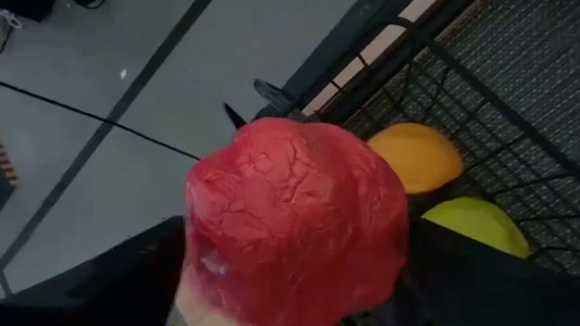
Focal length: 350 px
**Question:** how far apart the red round fruit at column 296, row 226 and the point at column 528, row 77
Answer in m. Digits only.
**Answer:** 0.297

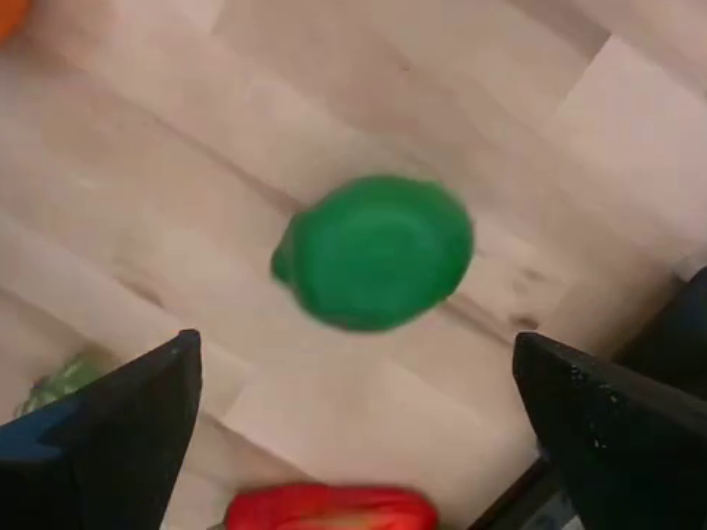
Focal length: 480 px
**Question:** how far apart the lime at column 376, row 251 and the point at column 198, row 305
Answer in m. Digits only.
**Answer:** 0.123

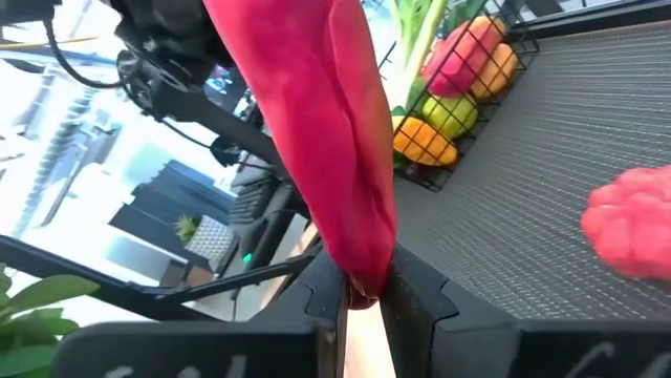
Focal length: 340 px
**Question:** how far apart the point at column 474, row 201 and the red pepper at column 316, row 138
Answer in m. Digits only.
**Answer:** 0.395

